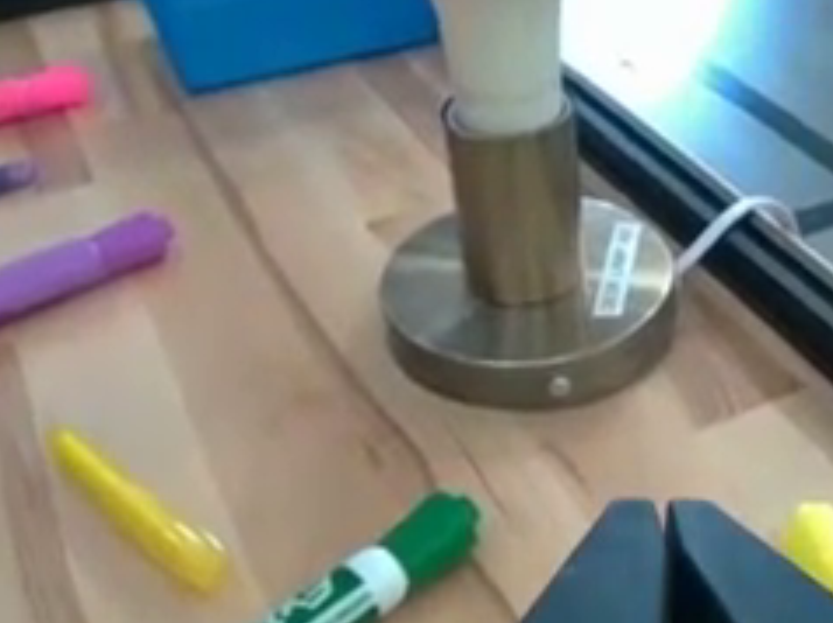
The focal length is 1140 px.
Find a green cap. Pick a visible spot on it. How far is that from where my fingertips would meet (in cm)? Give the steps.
Where the fingertips would meet: pixel (680, 560), depth ≈ 10.9 cm
Green cap: pixel (432, 537), depth ≈ 29.7 cm
Ahead = object depth - fingertip depth = 29.7 - 10.9 = 18.8 cm
Right of the fingertips ≈ -4.6 cm
Down from the fingertips ≈ 2.6 cm
Distance = sqrt(ahead^2 + right^2 + down^2) = sqrt(18.8^2 + (-4.6)^2 + 2.6^2) = 19.5 cm
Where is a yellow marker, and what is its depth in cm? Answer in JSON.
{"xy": [183, 551], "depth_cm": 30.2}
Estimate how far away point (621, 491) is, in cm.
32.9
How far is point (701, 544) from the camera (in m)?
0.094
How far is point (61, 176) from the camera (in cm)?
47.4
